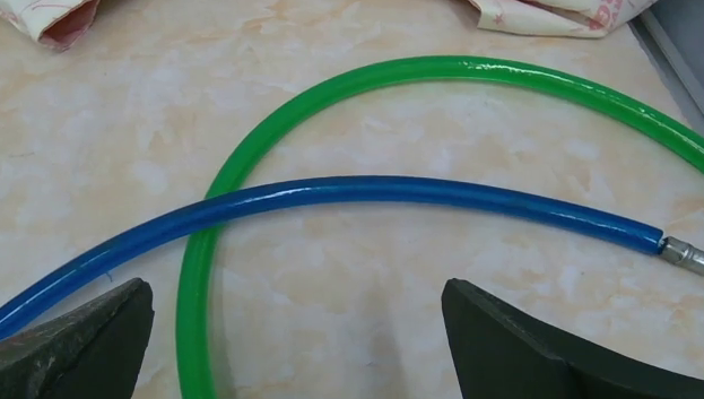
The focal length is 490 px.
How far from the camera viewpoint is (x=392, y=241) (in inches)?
9.22

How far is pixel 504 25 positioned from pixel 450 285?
0.224 metres

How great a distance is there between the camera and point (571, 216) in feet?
0.780

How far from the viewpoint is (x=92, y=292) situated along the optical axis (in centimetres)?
21.0

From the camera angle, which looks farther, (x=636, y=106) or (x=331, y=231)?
(x=636, y=106)

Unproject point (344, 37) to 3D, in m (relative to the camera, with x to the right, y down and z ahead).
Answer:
(-0.006, -0.101, 0.312)

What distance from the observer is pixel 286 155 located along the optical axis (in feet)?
0.848

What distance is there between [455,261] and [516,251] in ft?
0.099

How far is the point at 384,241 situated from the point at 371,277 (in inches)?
0.80

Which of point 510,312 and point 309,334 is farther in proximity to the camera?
point 309,334

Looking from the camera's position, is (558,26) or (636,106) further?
(558,26)

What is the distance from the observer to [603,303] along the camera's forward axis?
22.3cm

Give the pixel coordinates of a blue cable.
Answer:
(400,192)

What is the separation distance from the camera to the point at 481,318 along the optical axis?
12.0 centimetres

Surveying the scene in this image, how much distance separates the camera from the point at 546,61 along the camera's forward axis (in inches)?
12.18

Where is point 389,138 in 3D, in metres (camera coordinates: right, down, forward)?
(0.020, -0.033, 0.269)

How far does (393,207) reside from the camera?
0.802 feet

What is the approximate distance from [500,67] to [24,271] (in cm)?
27.3
